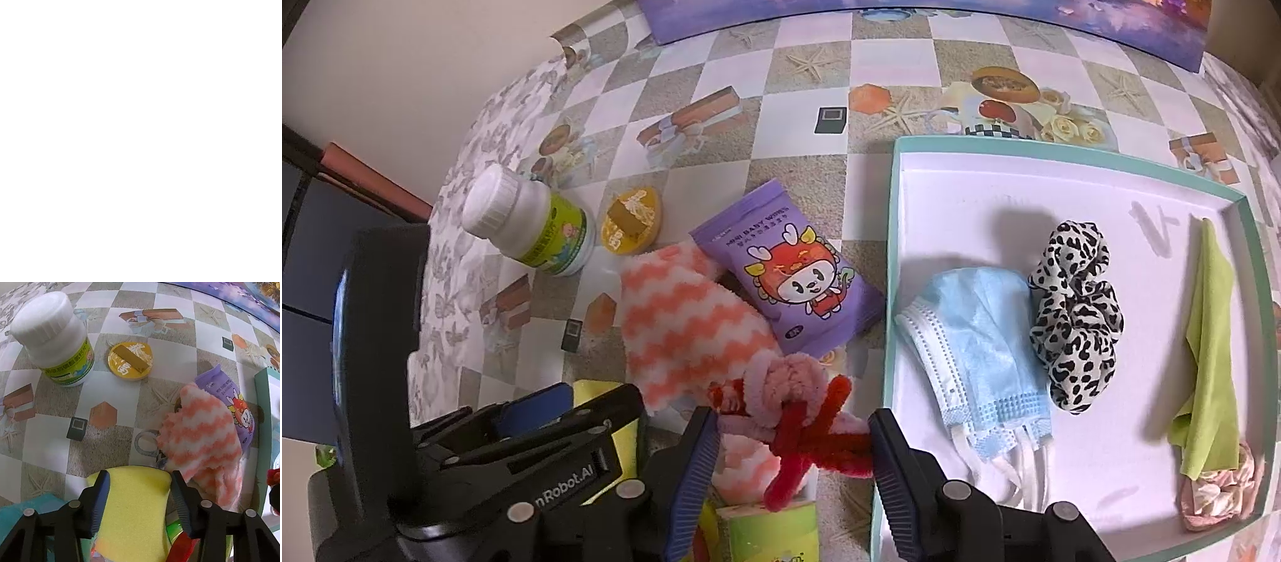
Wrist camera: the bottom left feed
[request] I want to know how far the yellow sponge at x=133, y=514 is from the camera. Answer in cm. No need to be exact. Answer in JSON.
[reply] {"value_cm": 10}
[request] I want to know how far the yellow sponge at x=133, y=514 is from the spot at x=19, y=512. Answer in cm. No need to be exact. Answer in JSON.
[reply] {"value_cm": 9}
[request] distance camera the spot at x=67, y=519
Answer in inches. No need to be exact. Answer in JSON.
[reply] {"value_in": 2}
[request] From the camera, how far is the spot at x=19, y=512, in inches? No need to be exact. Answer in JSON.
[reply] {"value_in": 3}
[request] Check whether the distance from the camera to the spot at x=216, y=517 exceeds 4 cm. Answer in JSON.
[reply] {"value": true}
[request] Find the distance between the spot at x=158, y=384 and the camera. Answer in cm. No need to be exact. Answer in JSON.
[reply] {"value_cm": 17}
